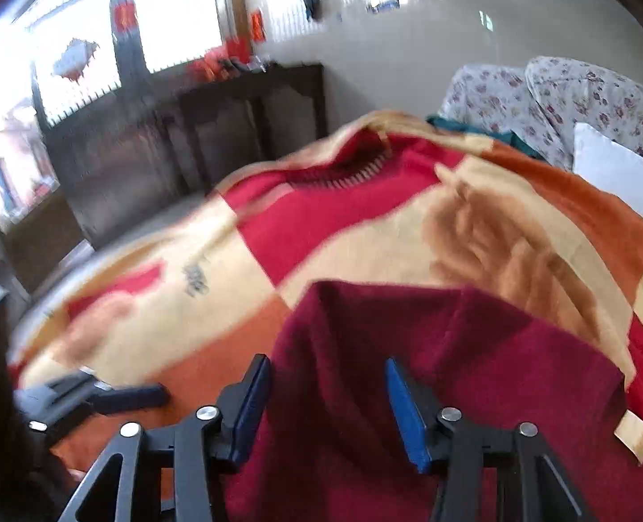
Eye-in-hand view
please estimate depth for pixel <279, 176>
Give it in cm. 32.5 cm
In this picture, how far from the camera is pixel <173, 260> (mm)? 271 mm
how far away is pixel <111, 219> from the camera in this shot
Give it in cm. 174.1 cm
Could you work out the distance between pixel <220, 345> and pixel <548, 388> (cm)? 19.0 cm
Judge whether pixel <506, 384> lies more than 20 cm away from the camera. Nope
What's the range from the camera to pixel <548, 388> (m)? 0.079 m
